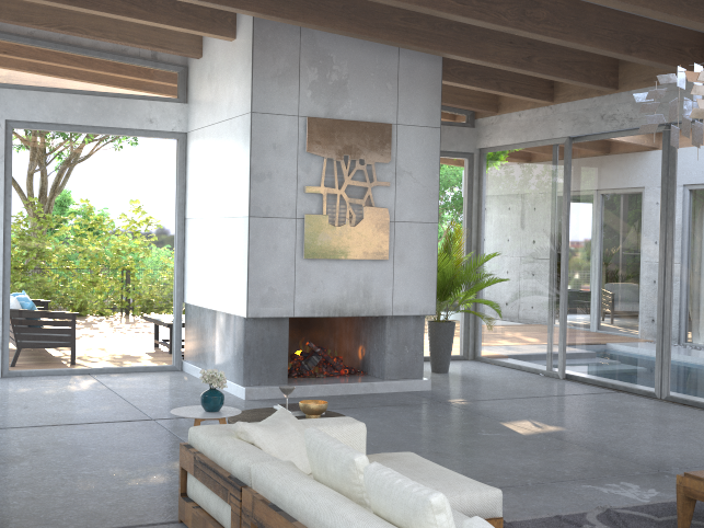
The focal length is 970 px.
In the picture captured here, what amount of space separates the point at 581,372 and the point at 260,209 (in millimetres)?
4210

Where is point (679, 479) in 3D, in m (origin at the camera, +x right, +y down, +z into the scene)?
(1.70, 1.12, 5.05)

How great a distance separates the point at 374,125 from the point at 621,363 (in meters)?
3.62

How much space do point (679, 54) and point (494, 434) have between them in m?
3.94

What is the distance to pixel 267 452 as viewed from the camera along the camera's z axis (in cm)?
473

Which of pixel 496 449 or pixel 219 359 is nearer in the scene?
pixel 496 449

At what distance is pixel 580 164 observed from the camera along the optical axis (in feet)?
35.7

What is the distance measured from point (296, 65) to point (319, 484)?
5.99 m

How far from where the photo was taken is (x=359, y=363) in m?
10.4

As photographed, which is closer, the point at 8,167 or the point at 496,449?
the point at 496,449

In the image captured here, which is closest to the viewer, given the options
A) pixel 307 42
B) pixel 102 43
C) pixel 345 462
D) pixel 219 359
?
pixel 345 462

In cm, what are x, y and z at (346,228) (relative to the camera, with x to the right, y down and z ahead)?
(-5, -35, 942)

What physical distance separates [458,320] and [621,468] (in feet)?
19.7

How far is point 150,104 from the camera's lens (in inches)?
421

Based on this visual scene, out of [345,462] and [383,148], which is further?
[383,148]

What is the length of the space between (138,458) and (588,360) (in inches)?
229

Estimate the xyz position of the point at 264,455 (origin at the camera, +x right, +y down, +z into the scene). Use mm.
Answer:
(-402, 877, 4456)

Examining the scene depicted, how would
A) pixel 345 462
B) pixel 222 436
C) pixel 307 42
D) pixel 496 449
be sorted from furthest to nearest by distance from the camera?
pixel 307 42 → pixel 496 449 → pixel 222 436 → pixel 345 462

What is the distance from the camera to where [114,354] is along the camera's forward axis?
10.7m

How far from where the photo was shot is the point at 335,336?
10.9m

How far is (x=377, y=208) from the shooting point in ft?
31.4

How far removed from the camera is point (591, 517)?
539 cm

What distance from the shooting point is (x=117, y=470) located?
624 centimetres
